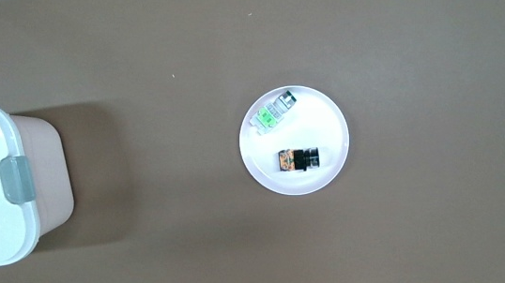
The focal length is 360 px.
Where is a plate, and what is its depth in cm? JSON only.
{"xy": [313, 124], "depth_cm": 62.3}
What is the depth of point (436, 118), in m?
0.614
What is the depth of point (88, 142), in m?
0.648
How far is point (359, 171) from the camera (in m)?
0.631
